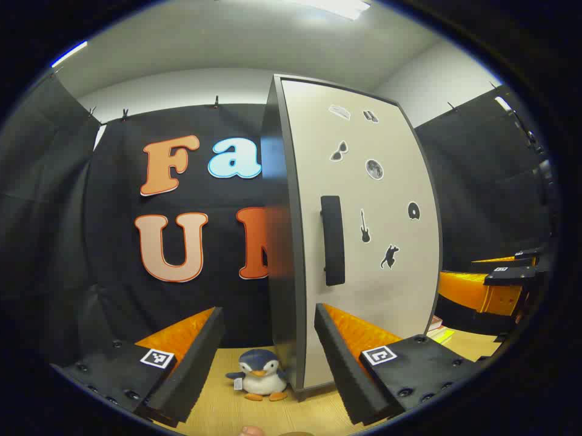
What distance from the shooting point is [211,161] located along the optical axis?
0.711 m

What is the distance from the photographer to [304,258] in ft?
0.962

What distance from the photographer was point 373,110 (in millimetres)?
377

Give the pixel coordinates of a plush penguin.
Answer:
[259, 375]

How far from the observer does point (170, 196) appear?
0.637m

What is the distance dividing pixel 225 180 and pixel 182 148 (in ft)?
0.882

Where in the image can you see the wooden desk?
[219,412]

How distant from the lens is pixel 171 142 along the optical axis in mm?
666

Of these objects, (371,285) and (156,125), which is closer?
(371,285)

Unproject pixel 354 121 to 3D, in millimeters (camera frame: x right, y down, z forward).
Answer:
(139, -227, 345)

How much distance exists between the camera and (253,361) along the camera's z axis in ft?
1.078

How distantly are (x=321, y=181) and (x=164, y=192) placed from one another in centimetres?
63.2

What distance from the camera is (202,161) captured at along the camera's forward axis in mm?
692

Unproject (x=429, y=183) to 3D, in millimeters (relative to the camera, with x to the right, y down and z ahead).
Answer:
(352, -99, 390)

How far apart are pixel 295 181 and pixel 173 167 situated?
0.618m

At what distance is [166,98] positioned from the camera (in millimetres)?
710

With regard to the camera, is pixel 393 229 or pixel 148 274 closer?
pixel 393 229

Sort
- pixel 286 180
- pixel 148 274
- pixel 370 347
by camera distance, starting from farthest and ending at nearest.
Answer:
pixel 148 274 → pixel 286 180 → pixel 370 347

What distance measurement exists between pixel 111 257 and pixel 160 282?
0.268m
